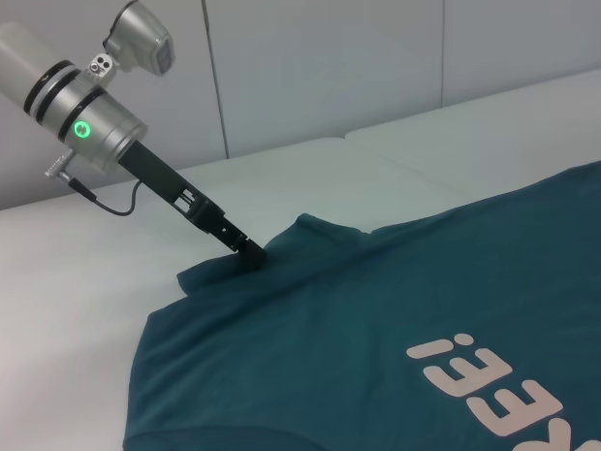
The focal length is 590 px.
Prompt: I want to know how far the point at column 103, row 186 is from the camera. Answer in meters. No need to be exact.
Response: Depth: 0.84 m.

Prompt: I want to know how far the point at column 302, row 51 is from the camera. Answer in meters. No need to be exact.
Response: Depth: 0.88 m.

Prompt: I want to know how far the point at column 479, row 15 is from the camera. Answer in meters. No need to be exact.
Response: Depth: 0.99 m.

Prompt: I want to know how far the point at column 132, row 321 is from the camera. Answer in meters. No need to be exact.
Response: Depth: 0.51 m.

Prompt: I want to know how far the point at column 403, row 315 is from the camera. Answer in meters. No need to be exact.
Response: Depth: 0.47 m.

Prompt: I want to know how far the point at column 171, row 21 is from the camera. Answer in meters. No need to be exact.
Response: Depth: 0.79 m.

